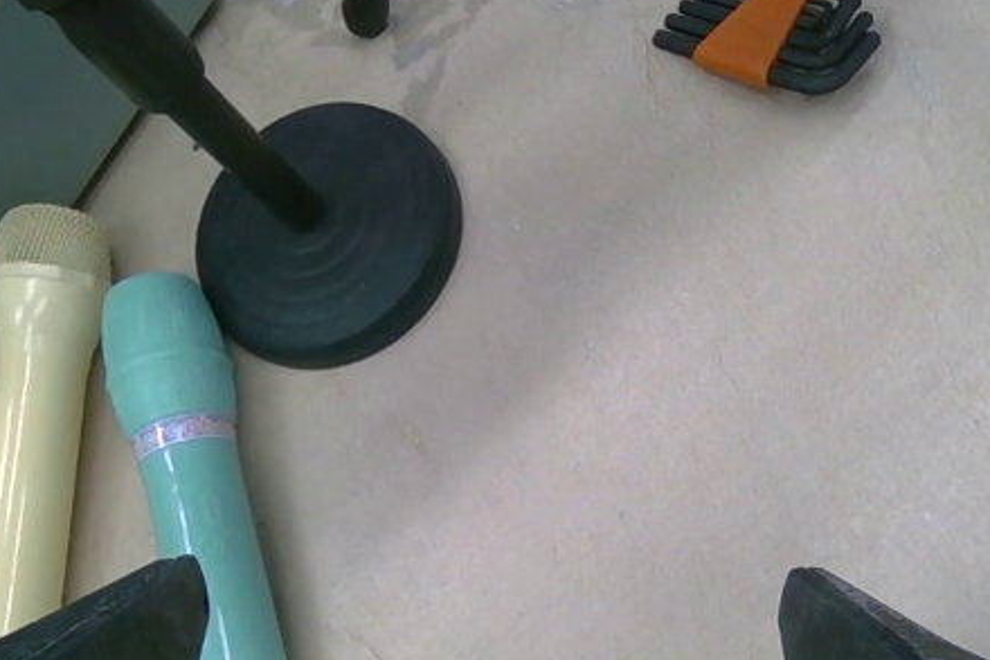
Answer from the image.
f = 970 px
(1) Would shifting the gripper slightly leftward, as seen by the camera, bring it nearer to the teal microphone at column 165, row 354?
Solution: yes
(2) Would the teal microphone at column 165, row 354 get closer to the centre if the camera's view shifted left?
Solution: yes
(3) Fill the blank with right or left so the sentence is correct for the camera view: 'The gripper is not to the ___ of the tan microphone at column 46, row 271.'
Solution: left
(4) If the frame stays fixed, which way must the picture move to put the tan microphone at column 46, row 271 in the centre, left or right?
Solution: right
